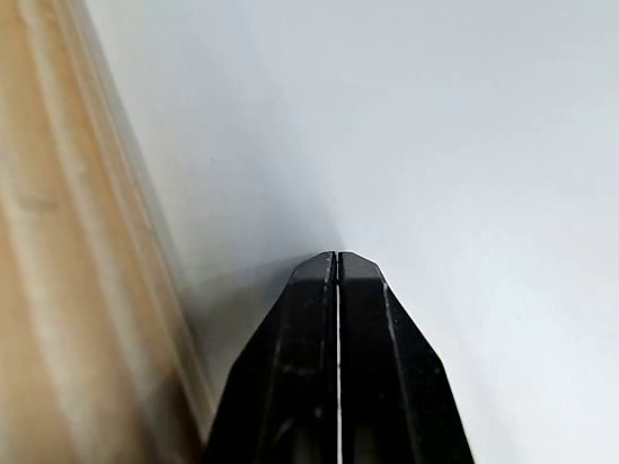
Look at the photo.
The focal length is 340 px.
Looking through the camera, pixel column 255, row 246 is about four inches away.
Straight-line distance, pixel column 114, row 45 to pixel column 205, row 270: three inches.
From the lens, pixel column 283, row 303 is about three inches away.
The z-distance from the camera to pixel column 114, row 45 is four inches.
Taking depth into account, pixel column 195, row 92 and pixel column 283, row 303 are three inches apart.
